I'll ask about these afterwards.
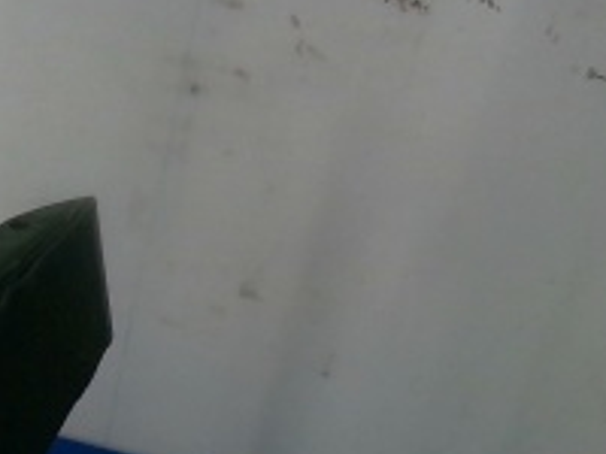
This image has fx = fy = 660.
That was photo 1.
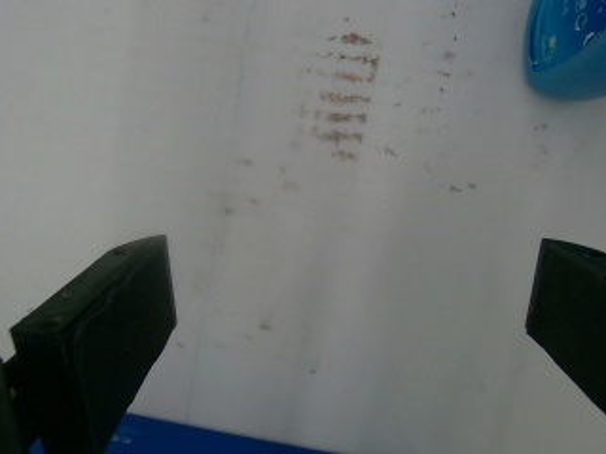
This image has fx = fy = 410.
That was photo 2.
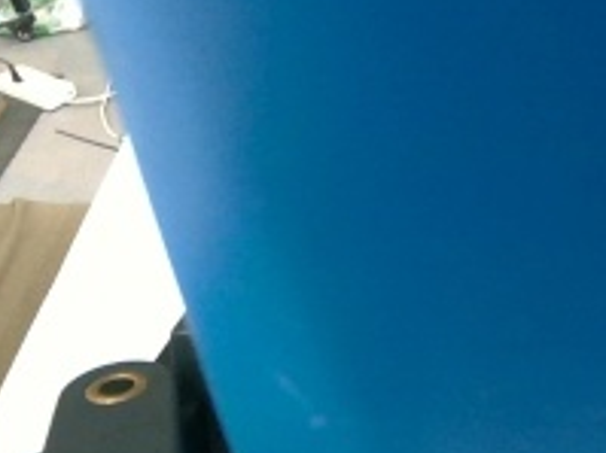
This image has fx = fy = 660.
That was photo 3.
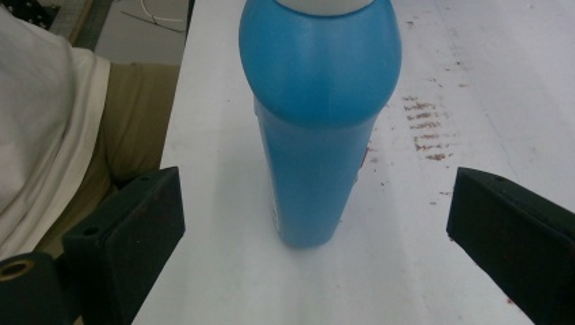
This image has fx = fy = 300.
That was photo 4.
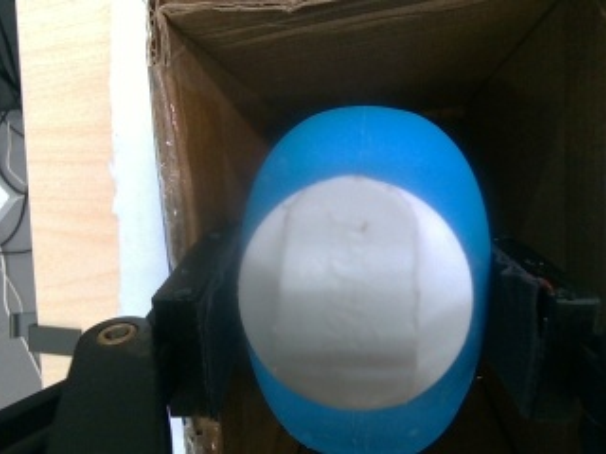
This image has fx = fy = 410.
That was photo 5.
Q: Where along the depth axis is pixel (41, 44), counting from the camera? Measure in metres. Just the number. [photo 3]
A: 1.901
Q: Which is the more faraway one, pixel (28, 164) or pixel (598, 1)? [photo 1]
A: pixel (28, 164)
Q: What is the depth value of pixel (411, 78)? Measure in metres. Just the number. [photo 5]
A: 0.153
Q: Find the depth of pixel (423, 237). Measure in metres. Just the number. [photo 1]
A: 0.235
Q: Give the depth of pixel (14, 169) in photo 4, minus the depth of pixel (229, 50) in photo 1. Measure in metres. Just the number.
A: 0.059
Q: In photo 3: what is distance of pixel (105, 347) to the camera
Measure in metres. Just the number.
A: 0.203
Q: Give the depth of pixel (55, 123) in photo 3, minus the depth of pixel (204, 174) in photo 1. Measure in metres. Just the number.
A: 1.334
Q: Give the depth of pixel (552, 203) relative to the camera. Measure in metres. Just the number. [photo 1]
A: 0.227
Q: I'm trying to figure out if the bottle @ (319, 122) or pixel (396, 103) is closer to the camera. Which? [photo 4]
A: bottle @ (319, 122)
